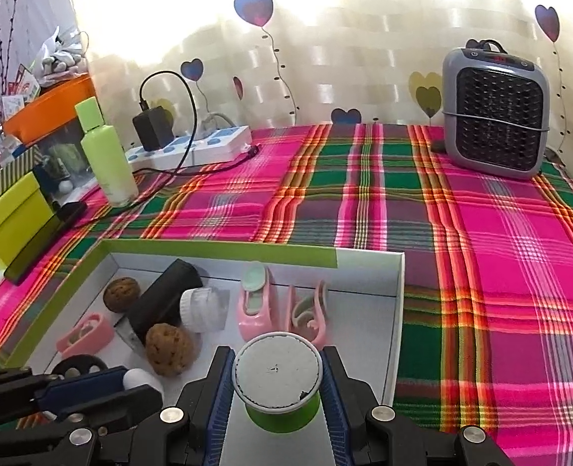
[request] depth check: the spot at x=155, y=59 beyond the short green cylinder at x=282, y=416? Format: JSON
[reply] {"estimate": true}
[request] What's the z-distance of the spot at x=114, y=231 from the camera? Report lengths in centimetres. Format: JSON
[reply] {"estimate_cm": 32.0}
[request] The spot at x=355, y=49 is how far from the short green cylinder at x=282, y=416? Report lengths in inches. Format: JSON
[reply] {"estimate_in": 18.7}
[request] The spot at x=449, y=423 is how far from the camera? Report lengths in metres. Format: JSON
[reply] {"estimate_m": 0.109}
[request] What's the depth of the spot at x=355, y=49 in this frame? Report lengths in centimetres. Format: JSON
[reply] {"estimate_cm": 40.3}
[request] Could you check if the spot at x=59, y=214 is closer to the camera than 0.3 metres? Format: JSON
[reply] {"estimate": false}
